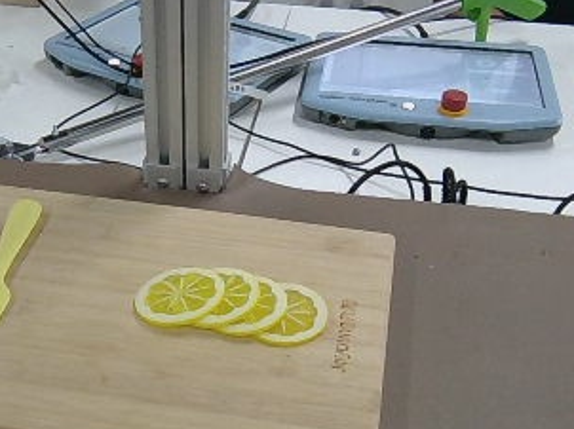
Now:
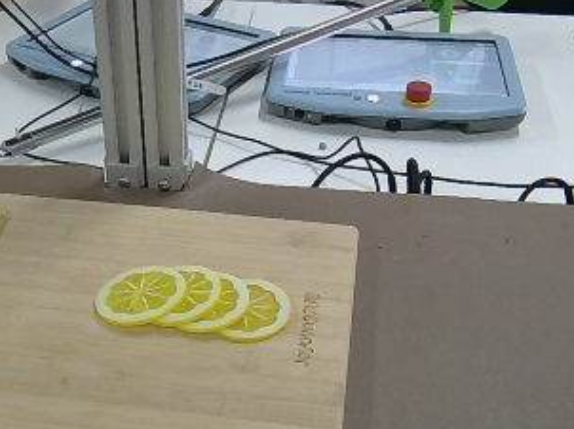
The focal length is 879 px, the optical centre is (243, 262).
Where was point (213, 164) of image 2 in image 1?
[247, 166]
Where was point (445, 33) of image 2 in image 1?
[481, 42]
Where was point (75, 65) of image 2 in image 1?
[111, 63]
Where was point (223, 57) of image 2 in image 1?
[259, 60]
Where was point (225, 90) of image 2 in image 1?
[261, 93]
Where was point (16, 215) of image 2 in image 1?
[56, 212]
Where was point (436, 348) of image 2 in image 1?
[471, 359]
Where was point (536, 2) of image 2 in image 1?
out of view
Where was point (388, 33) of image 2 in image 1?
[424, 40]
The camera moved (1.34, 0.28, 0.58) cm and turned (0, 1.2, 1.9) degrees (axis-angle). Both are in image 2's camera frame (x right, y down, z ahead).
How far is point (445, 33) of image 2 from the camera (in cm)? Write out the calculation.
Match in image 1: (481, 42)
Lens distortion: small
Corrected for the turn = (481, 42) rotated by (0, -1.2, -1.9) degrees = (454, 36)
Shift in x = 454 - 445 = 9 px, too small to triangulate
Depth by eye ≈ 117.3 cm
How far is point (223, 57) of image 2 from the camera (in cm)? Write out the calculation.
Match in image 1: (259, 60)
Lens distortion: small
Corrected for the turn = (259, 60) rotated by (0, -1.2, -1.9) degrees = (234, 60)
Shift in x = 234 - 223 = 11 px
Pixels from centre = 234 - 243 = -9 px
Depth = (focal length * move right - pixels from centre * move ahead) / shift = (879 * 1.34 - (-9) * 0.58) / 11 = (1177.86 - (-5.22)) / 11 = 1183.08 / 11 = 107.6 cm
